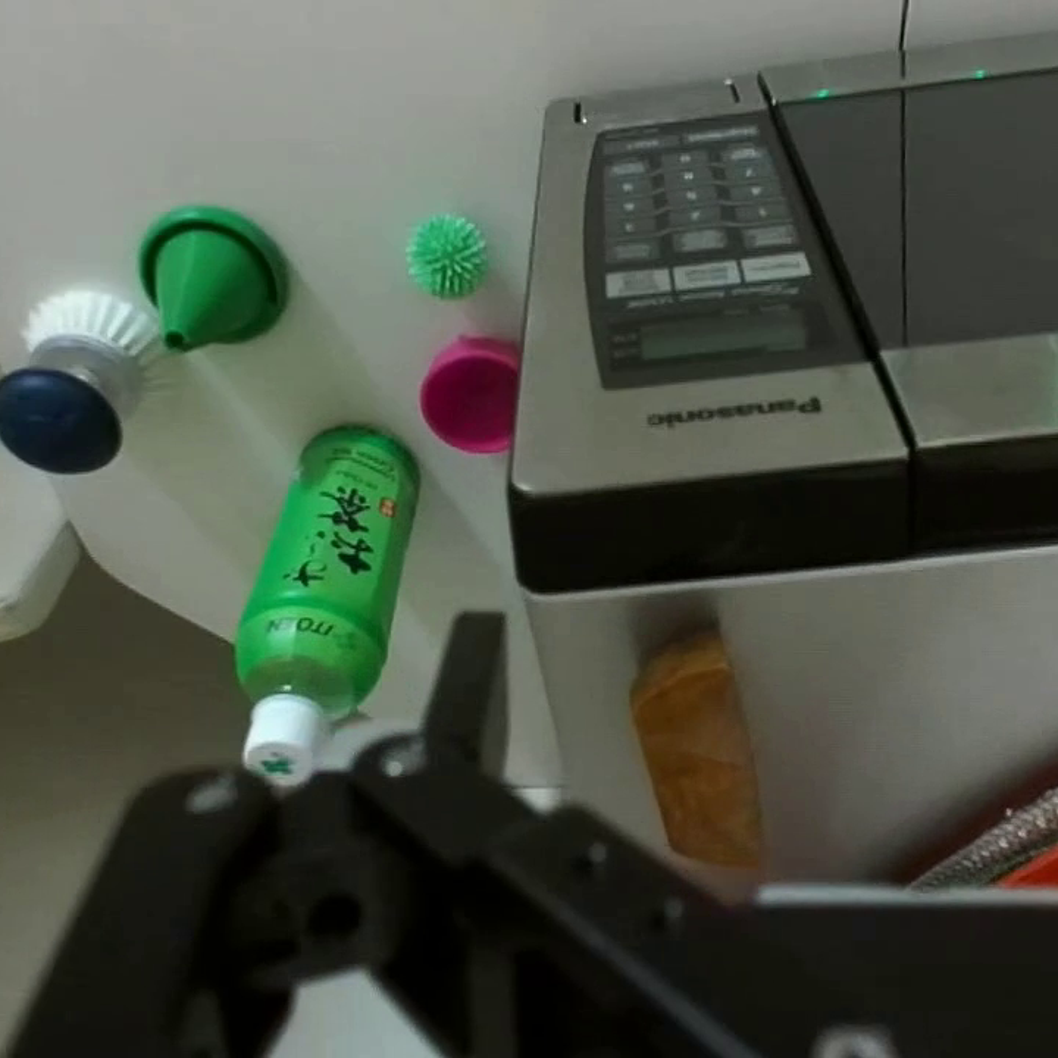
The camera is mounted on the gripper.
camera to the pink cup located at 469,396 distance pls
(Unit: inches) Depth: 21.3 in.
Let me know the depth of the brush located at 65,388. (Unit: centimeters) It's 49.5 cm away.
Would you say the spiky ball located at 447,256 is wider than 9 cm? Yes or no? no
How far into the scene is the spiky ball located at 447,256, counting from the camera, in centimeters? Around 50.0 cm.
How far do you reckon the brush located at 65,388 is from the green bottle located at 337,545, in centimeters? Somewhere around 14.2 cm.
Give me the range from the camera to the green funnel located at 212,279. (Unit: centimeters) Roughly 49.7 cm from the viewpoint.
